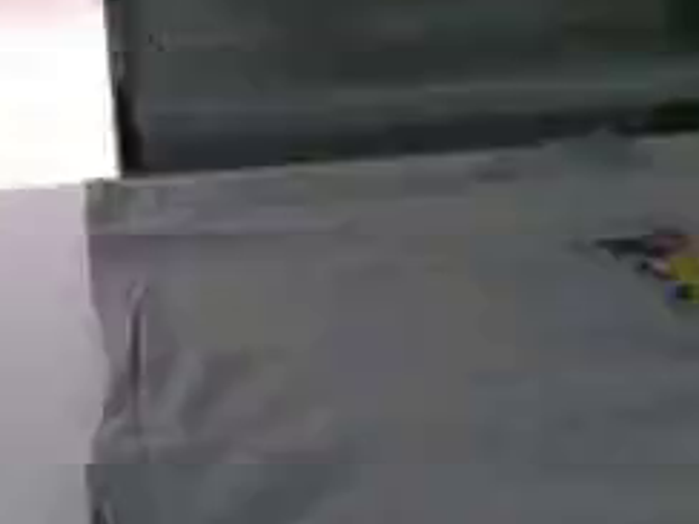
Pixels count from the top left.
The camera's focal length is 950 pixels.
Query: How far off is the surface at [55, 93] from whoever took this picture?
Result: 171.7 centimetres from the camera.
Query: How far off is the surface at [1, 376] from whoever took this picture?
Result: 38.5 centimetres from the camera.
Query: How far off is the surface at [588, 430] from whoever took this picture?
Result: 35.2 centimetres from the camera.
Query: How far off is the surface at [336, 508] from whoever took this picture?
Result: 30.2 centimetres from the camera.
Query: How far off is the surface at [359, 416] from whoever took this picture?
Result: 35.9 centimetres from the camera.
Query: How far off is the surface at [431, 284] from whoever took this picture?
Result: 48.7 centimetres from the camera.
